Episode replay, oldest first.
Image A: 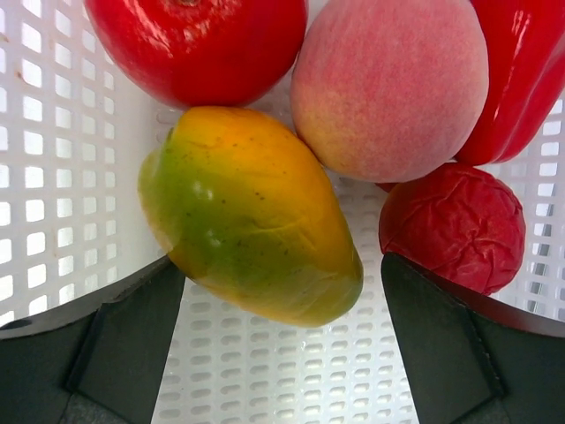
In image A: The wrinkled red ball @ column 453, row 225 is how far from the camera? 5.6 inches
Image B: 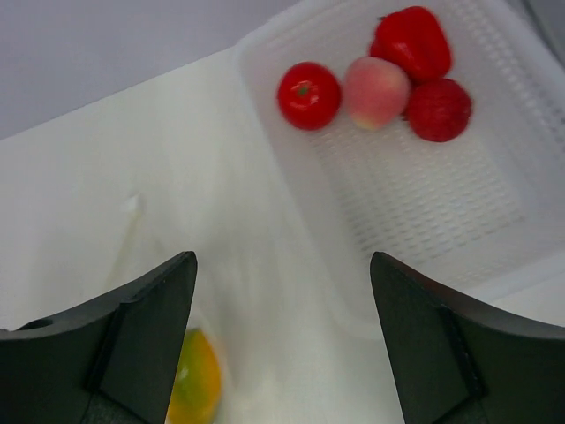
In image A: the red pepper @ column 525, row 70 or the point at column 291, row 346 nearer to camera The red pepper @ column 525, row 70
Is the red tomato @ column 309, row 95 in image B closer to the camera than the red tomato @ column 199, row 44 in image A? Nope
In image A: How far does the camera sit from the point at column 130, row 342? 3.8 inches
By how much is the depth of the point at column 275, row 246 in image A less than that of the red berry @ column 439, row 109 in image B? 9.6 inches
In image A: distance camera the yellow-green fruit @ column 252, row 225 4.0 inches
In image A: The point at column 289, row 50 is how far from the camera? 4.8 inches
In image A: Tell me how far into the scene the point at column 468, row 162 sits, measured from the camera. 6.4 inches
